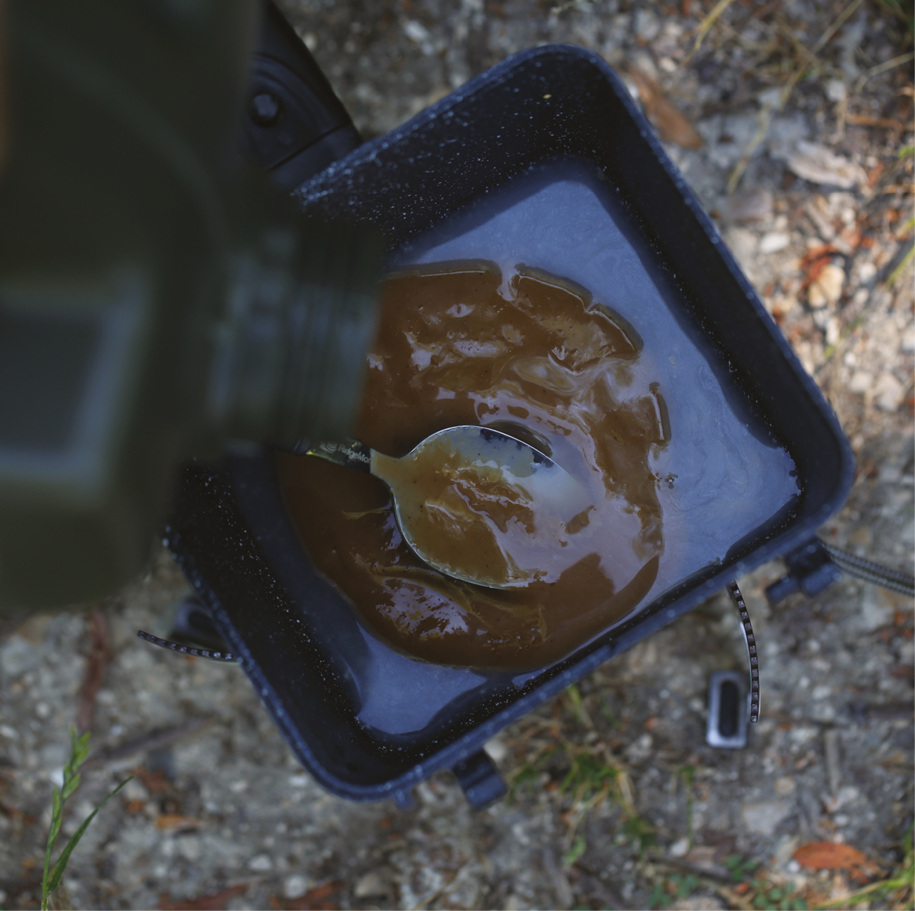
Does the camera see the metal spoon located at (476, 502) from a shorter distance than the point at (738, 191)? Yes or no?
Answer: Yes
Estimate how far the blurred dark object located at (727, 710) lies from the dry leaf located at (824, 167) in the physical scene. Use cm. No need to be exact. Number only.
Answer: 17
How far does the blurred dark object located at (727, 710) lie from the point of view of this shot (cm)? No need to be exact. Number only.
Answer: 35
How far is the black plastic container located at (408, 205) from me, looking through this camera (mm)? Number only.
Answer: 293
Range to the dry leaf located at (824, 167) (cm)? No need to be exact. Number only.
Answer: 35
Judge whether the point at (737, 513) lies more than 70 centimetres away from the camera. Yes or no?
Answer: No
